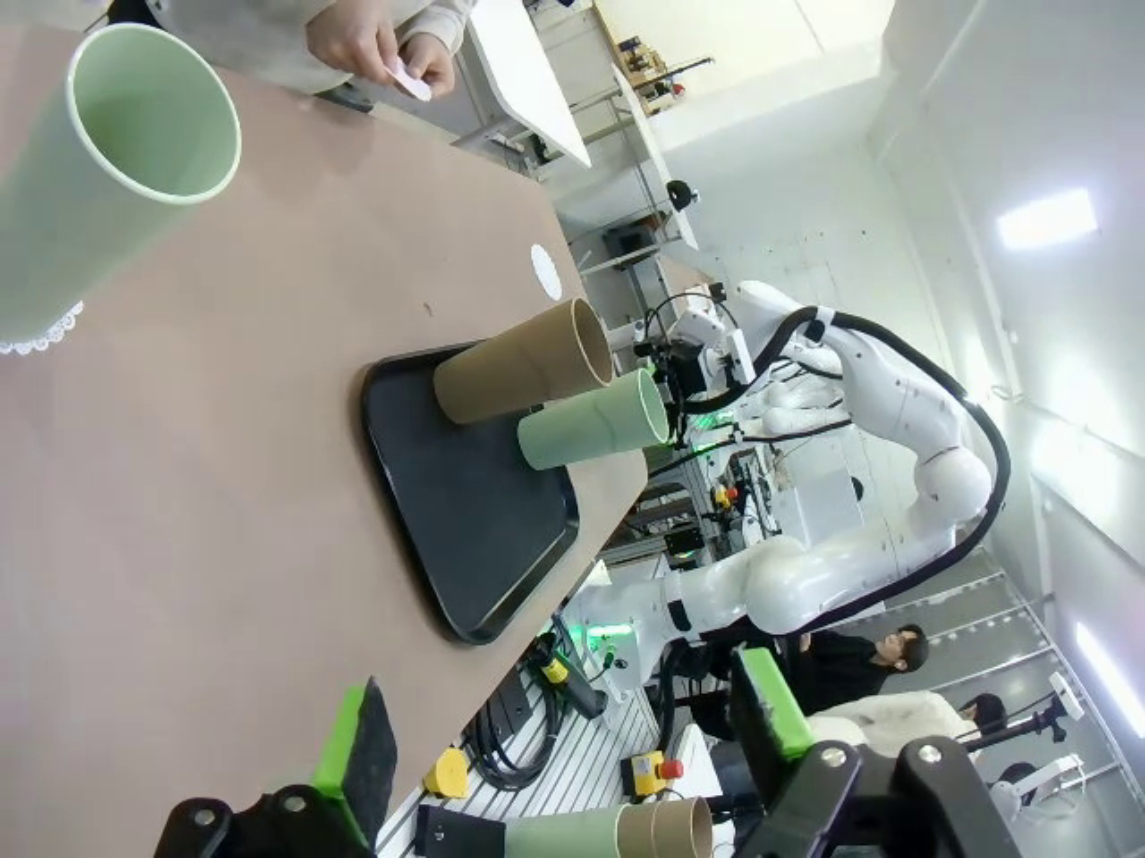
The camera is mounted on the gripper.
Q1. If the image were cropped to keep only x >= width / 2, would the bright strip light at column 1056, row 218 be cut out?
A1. No.

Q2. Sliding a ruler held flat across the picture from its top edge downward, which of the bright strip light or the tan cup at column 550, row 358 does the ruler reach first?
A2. The bright strip light.

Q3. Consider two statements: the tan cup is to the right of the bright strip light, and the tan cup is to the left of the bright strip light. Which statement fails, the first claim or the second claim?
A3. The first claim.

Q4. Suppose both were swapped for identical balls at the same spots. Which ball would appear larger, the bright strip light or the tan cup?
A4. The tan cup.

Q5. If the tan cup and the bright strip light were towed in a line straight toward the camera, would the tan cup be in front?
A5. Yes.

